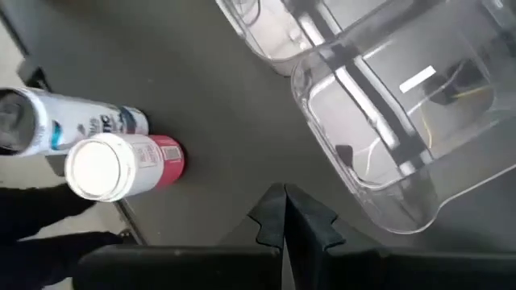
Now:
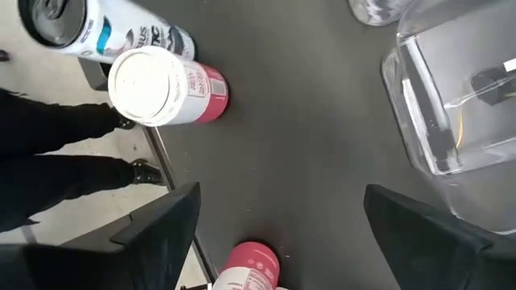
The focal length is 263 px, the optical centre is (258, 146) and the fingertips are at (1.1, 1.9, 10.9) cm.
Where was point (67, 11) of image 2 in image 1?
[21, 124]
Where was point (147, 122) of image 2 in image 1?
[106, 198]
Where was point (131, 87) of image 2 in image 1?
[87, 171]
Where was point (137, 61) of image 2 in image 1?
[89, 149]
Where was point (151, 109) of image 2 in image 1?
[108, 187]
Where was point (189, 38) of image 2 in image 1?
[141, 114]
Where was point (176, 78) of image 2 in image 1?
[124, 156]
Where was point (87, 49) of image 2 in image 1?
[42, 149]
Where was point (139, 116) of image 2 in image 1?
[99, 195]
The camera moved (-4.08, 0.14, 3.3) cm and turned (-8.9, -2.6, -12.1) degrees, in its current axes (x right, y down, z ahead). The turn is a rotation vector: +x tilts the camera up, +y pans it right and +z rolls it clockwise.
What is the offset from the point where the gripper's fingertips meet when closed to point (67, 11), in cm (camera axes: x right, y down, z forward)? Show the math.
Same point in image 1: (21, 124)
Lens distortion: small
With the camera's turn undone = (21, 124) rotated by (8.9, 2.6, 12.1) degrees = (47, 35)
Disparity in y = 35 - 11 = 24 px
Pixels from centre = 35 - 146 = -111 px
Depth = (focal length * move down - pixels from centre * move ahead) / disparity = (263 * 0.14 - (-111) * 3.3) / 24 = (36.82 - (-366.3)) / 24 = 403.12 / 24 = 16.8 cm
Right of the camera ~ -12.4 cm
Down from the camera ~ -8.8 cm
From the fingertips = (right, down, depth) - fingertips = (-12.4, -8.8, 16.8) - (1.1, 1.9, 10.9) = (-13.5, -10.7, 5.9) cm
Between the fingers? no
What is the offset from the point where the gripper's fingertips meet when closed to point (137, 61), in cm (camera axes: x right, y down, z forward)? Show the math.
Same point in image 1: (89, 149)
Lens distortion: small
With the camera's turn undone = (89, 149) rotated by (8.9, 2.6, 12.1) degrees = (109, 74)
Disparity in x = 109 - 137 = -28 px
Pixels from centre = 109 - 258 = -149 px
Depth = (focal length * move right - pixels from centre * move ahead) / disparity = (263 * (-4.08) - (-149) * 3.3) / (-28) = (-1073.04 - (-491.7)) / (-28) = -581.34 / (-28) = 20.8 cm
Right of the camera = (x - centre x) * depth / focal length = (137 - 258) * 20.8 / 263 = -9.6 cm
Down from the camera = (y - centre y) * depth / focal length = (61 - 146) * 20.8 / 263 = -6.7 cm
From the fingertips = (right, down, depth) - fingertips = (-9.6, -6.7, 20.8) - (1.1, 1.9, 10.9) = (-10.7, -8.6, 9.9) cm
Between the fingers? no
